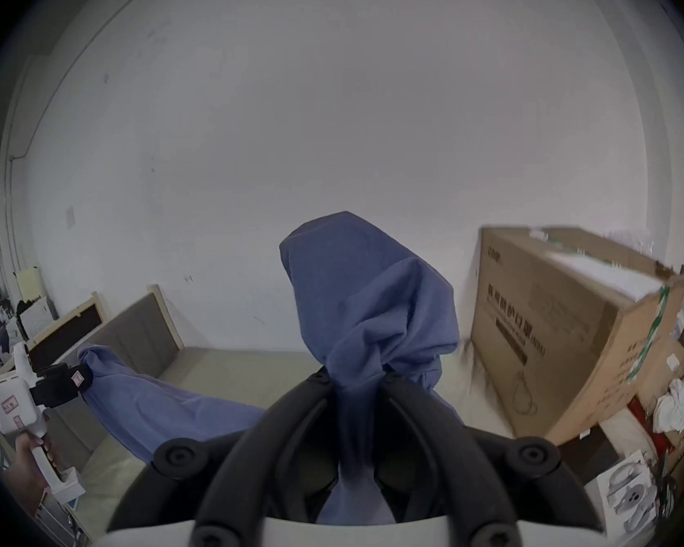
Input: I'd like to know which is nearer the camera: the point at <531, 323> or the point at <504, 144>.
Output: The point at <531, 323>
Input: Compute the depth of the point at <527, 169> in camera coordinates.
Output: 62.9cm
Input: Give me the depth of the point at <336, 96>.
Output: 63.5cm
Input: What distance separates the point at <504, 144> from the point at <221, 117>?
Output: 106.4cm
Input: Estimate the real-world distance between the point at <190, 112> and the point at <437, 223>.
Output: 109.5cm
Input: How far is the point at <437, 223> from me, looking through this camera?
Output: 75.8cm
